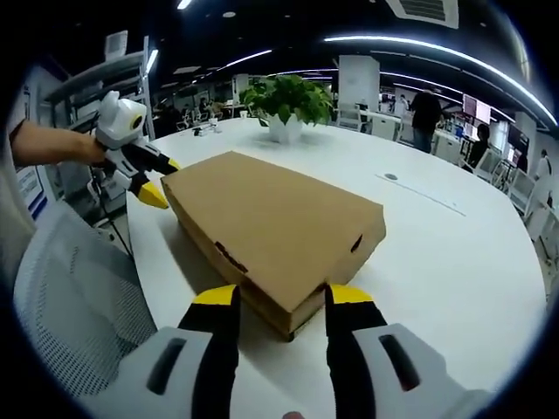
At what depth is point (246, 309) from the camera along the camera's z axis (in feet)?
0.582

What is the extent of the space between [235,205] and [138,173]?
0.150 m

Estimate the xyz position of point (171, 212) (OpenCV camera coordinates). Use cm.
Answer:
(-22.7, 1.3, 33.8)

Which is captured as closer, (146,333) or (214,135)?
(146,333)

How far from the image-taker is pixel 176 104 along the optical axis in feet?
16.582

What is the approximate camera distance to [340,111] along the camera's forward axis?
9.913ft

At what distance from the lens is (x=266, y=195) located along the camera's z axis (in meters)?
0.188

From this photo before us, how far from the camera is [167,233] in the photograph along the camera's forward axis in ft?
0.933

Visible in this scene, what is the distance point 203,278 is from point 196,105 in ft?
23.095

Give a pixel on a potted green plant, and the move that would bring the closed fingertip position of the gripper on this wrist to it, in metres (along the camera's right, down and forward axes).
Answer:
[285,97], offset (0.007, -0.452, 0.458)

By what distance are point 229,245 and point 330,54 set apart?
20.781 ft

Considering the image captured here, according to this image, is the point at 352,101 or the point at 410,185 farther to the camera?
the point at 352,101

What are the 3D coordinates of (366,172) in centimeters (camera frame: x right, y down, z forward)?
(24.6, -9.7, 47.8)

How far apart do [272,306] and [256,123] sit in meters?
1.359

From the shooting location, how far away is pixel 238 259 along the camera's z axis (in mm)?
119

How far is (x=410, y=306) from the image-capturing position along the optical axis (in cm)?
15.6

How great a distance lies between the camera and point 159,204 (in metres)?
0.200

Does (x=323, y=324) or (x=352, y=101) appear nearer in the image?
(x=323, y=324)
